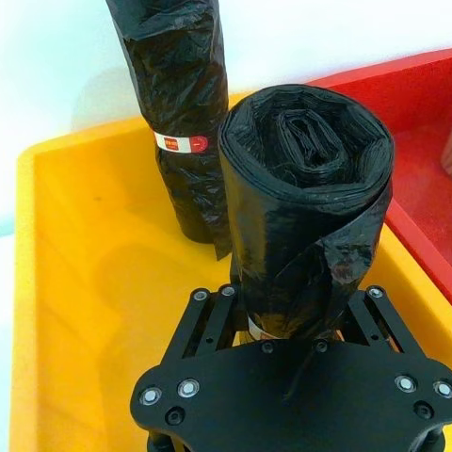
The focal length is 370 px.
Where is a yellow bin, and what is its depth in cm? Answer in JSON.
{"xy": [109, 270], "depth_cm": 25.7}
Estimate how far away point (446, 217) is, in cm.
29.0
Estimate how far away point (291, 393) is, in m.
0.100
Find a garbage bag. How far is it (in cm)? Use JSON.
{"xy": [306, 154], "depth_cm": 10.5}
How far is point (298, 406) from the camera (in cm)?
9.6
